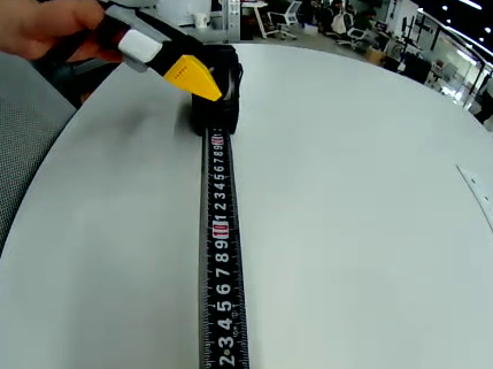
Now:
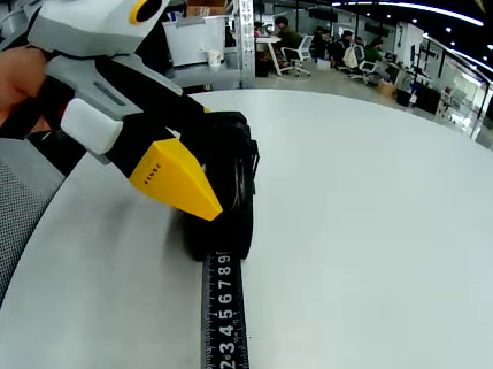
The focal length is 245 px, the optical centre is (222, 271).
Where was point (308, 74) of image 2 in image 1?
[294, 37]
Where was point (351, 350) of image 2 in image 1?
[317, 183]
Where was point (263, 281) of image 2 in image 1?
[249, 145]
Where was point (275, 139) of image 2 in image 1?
[256, 75]
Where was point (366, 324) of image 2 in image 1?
[327, 172]
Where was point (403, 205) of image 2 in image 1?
[360, 117]
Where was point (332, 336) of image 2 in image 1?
[302, 174]
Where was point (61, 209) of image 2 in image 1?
[81, 126]
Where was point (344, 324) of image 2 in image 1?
[310, 169]
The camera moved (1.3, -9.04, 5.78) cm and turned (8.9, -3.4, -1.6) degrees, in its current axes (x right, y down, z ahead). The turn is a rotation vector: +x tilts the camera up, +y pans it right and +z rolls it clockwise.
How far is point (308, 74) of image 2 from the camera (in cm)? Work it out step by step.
Match in image 1: (294, 37)
Lens distortion: too large to triangulate
Depth by eye: about 320.9 cm
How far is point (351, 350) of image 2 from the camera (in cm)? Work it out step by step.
Match in image 1: (317, 183)
Lens distortion: too large to triangulate
Depth by eye: about 13.1 cm
